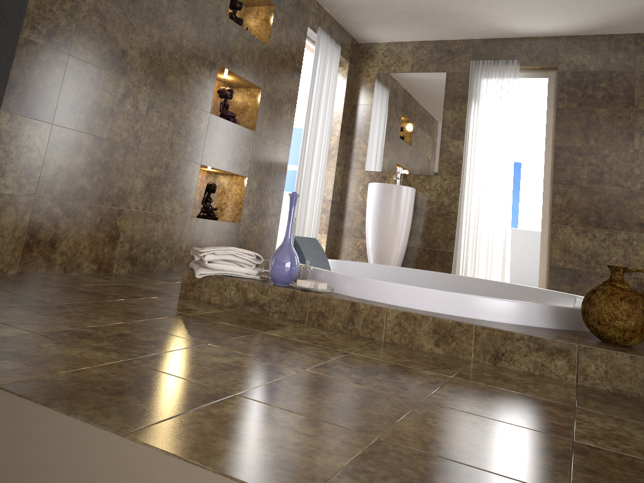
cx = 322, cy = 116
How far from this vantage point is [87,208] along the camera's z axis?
112 inches

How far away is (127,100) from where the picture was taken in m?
3.08

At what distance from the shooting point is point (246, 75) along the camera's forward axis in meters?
4.14

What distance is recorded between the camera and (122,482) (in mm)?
754

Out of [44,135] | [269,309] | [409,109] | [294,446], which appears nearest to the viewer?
[294,446]

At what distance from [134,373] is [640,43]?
5068mm

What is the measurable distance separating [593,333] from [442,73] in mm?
3872

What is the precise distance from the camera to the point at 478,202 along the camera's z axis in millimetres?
5144

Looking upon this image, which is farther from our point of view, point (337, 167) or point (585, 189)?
point (337, 167)

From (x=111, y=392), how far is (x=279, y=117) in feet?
11.6

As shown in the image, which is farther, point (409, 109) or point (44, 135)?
point (409, 109)

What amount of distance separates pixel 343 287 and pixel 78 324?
109 centimetres

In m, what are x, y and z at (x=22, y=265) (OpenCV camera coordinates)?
(-1.39, 0.70, 2.53)

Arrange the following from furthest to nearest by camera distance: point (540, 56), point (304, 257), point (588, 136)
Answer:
point (540, 56) → point (588, 136) → point (304, 257)

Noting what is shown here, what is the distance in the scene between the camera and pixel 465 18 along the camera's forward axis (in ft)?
16.7

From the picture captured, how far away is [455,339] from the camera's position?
1.97 m

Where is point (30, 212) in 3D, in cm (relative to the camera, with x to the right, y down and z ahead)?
(-137, 45, 256)

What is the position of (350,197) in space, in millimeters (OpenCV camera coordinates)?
(301, 855, 5714)

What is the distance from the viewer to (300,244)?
10.8 feet

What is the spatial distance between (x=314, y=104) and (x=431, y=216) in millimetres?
1590

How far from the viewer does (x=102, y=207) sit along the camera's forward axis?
294 cm

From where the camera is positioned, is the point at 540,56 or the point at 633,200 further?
the point at 540,56

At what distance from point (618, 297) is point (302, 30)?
11.7 feet
